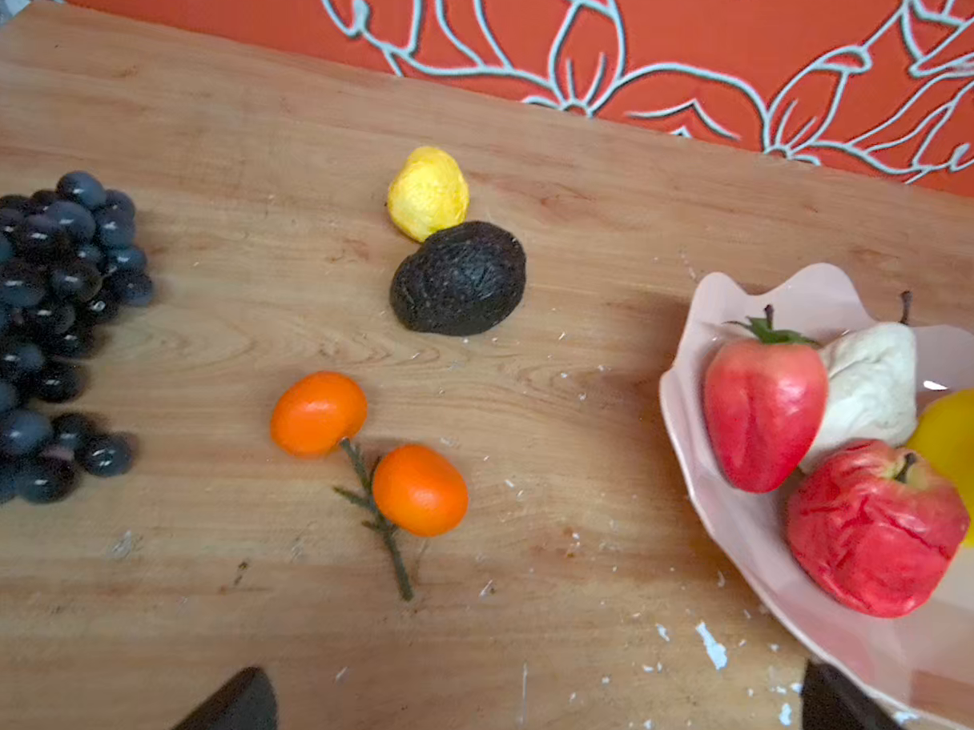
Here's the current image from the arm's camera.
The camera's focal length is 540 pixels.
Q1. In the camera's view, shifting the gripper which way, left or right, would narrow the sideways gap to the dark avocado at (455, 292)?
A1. Left

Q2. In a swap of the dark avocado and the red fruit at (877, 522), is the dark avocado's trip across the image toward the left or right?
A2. Right

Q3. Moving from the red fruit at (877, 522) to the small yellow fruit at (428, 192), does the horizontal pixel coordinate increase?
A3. No

